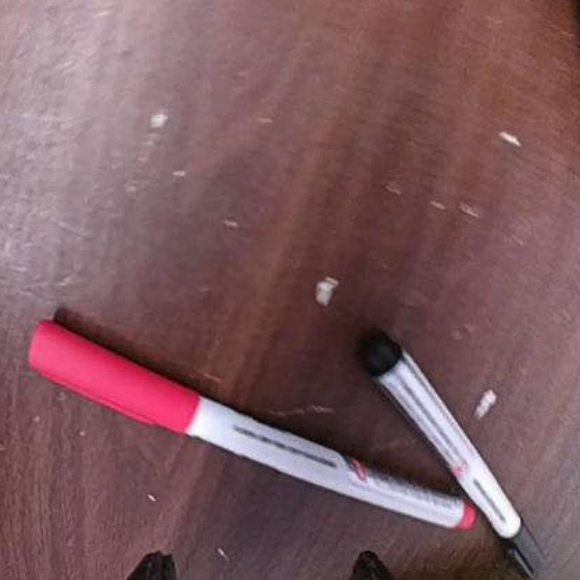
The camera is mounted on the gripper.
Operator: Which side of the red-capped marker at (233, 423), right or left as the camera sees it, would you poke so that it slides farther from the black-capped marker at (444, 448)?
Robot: right
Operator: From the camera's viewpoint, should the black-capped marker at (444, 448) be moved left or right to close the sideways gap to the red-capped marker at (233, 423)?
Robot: left
